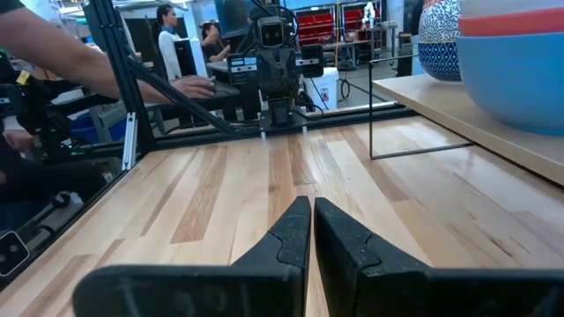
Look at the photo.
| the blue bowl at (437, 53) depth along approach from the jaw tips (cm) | 30.1 |
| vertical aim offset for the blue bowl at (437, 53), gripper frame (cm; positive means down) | -5.7 |
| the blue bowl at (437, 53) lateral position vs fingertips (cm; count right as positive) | 18.7 |
